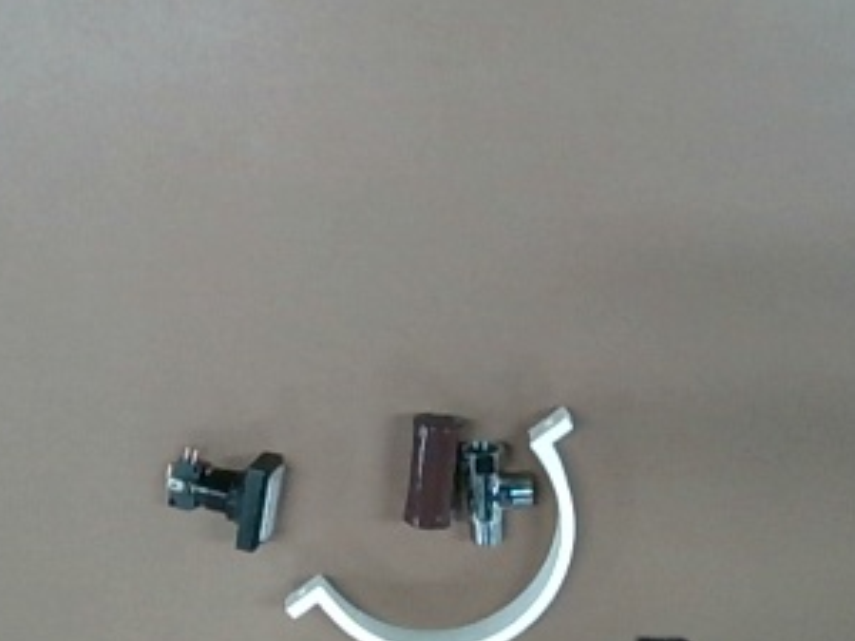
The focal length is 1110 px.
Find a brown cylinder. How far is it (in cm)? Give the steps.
Position in the image: (434, 428)
Edge pixels: (428, 529), (439, 418)
Apparent size = √((439 - 428)² + (529 - 418)²) = 112 px
Physical size ≈ 6.4 cm
Distance = focal length · physical size / apparent size = 1110 · 6.4 / 112 = 63.4 cm
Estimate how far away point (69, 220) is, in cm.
63.0
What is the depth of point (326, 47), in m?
0.610
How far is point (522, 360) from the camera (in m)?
0.635
